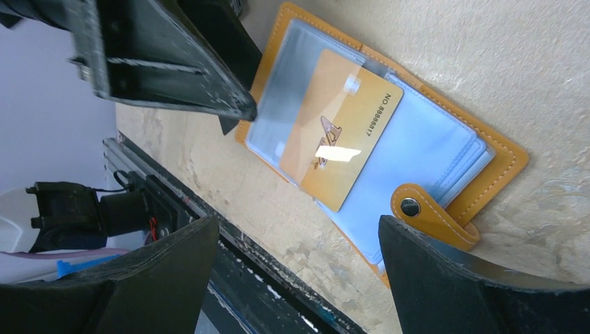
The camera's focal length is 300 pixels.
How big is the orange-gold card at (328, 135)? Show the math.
True size ≈ 8.6 cm
Edge pixels: (300, 187), (365, 69)
Size in the image = √((365 - 300)² + (187 - 69)²) = 135 px
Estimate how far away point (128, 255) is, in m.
0.089
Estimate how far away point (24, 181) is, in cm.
59.0
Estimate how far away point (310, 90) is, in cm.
18.4
